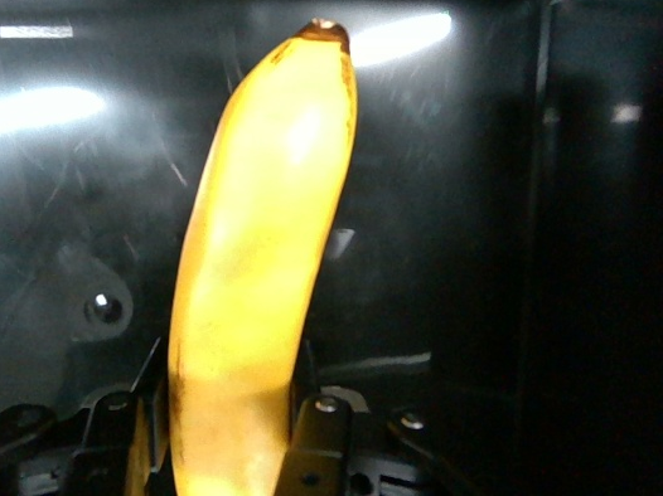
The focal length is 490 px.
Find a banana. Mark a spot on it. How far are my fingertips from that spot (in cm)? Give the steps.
Where the fingertips would meet: at (233, 383), depth ≈ 16.4 cm
Banana: at (275, 171), depth ≈ 11.7 cm
Ahead = object depth - fingertip depth = 11.7 - 16.4 = -4.7 cm
Right of the fingertips ≈ 1.3 cm
Down from the fingertips ≈ -6.9 cm
Total distance = √(ahead² + right² + down²) = √((-4.7)² + 1.3² + (-6.9)²) = 8.4 cm
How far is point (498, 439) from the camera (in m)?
0.18
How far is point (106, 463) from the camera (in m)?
0.09
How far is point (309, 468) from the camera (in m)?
0.09
